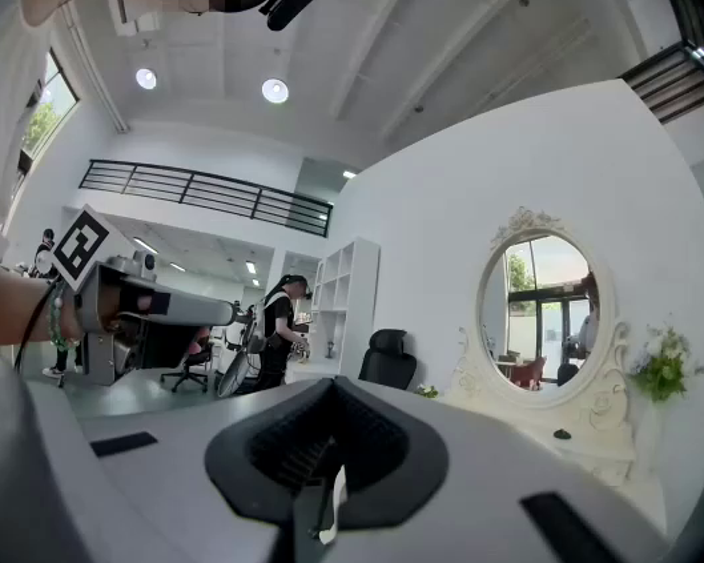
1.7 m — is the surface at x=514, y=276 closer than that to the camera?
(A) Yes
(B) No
A
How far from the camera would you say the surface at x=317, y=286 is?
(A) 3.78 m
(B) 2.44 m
B
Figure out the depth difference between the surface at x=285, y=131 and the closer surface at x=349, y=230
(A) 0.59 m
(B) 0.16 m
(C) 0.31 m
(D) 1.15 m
D
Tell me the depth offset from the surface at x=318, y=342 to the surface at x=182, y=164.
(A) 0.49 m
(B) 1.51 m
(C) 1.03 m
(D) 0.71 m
C
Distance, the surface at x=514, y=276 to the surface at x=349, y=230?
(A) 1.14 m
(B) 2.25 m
B
